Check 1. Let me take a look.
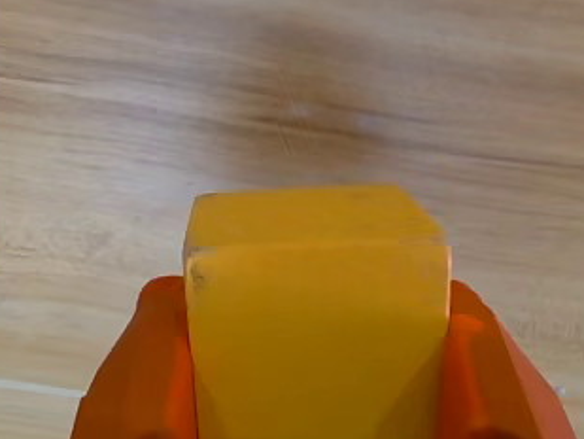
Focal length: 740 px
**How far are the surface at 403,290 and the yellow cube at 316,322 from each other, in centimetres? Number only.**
1.4

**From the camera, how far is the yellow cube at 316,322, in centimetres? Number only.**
11.5

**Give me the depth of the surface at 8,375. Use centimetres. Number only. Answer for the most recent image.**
23.0

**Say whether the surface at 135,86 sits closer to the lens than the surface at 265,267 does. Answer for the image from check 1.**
No.

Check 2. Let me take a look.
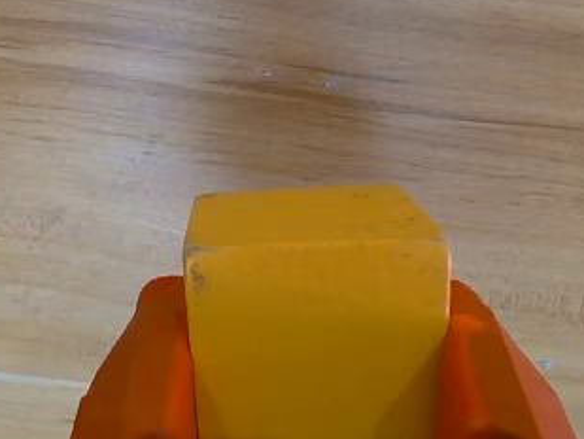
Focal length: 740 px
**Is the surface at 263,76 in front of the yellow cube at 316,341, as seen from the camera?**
No.

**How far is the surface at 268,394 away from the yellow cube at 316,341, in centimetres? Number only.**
1.2

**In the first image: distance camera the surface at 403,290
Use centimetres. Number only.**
11.4

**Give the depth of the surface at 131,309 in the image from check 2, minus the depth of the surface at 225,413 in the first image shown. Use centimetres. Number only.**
9.4

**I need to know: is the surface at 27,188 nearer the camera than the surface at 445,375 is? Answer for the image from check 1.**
No.

